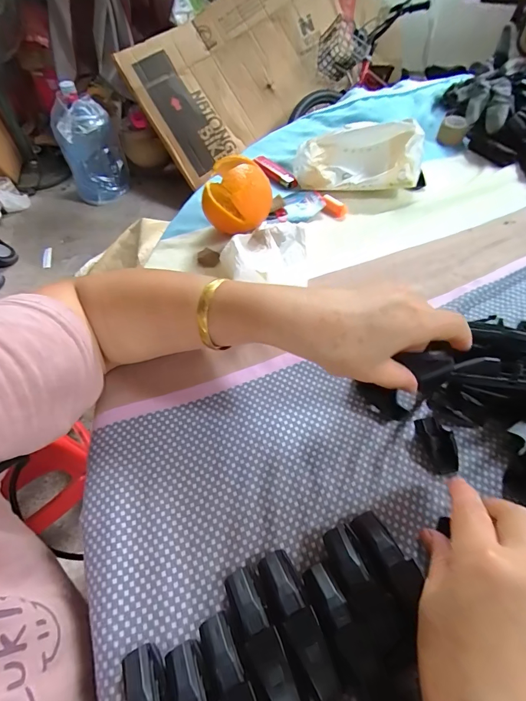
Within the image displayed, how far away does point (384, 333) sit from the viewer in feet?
0.715

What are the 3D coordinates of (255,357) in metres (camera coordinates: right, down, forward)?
(-0.007, 0.007, 0.322)

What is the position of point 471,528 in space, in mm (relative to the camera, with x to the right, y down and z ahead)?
(104, 89, 181)

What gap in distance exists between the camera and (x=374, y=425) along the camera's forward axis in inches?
11.03

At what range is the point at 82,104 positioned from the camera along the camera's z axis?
5.810ft

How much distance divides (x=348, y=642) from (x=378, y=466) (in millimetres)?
108

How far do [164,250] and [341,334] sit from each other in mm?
285

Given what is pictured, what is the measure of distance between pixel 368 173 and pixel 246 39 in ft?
5.950

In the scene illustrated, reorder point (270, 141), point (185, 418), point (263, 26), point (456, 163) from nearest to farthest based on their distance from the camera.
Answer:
point (185, 418), point (456, 163), point (270, 141), point (263, 26)

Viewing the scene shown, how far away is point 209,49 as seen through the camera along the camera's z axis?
6.324 feet

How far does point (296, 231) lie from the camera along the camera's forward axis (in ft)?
1.272

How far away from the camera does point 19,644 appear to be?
190 millimetres

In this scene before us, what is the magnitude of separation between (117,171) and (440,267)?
6.980 feet

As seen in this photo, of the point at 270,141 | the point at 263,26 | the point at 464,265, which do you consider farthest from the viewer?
the point at 263,26

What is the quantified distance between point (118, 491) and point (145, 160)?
2.390 metres

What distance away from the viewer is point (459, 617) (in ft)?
0.520

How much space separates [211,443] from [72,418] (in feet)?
0.331

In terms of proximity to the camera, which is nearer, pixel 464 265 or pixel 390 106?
pixel 464 265

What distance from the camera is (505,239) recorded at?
399 millimetres

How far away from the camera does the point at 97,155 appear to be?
1.920m

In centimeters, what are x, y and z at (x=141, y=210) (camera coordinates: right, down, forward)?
(-68.9, -79.3, 204.8)

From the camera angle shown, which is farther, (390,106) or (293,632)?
(390,106)

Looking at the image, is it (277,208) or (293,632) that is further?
(277,208)
